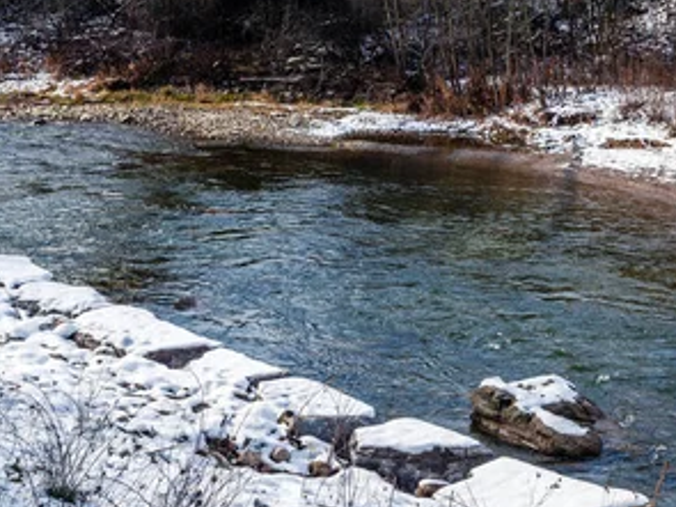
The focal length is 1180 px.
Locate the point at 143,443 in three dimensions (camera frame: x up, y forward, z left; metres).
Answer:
(-1.05, 6.50, 1.08)

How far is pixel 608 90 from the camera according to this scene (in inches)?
951

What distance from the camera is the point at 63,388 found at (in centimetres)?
731

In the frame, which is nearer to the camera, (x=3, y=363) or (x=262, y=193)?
(x=3, y=363)

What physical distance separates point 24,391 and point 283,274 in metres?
6.23

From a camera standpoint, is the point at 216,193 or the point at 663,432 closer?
the point at 663,432

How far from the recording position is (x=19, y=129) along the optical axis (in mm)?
23869

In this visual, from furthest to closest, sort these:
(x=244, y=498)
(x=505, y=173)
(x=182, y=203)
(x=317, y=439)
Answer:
(x=505, y=173)
(x=182, y=203)
(x=317, y=439)
(x=244, y=498)

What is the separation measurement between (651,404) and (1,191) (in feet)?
35.8

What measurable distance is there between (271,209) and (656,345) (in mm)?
7170

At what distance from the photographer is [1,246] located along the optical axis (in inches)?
539

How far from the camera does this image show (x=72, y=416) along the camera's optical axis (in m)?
6.79

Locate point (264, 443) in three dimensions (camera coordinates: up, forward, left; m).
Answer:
(-1.12, 6.99, 0.43)

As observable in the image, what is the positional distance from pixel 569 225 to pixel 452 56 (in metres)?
10.7

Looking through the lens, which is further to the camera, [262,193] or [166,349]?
[262,193]

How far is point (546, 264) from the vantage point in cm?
1404

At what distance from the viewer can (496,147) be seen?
74.6 feet

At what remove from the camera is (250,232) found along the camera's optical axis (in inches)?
603

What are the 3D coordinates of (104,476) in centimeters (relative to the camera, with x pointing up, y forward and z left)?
(-105, 556, 110)

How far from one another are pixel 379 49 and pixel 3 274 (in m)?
21.3

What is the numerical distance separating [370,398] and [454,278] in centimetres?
408

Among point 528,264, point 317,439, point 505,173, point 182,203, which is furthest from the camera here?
point 505,173

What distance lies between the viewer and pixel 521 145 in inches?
891
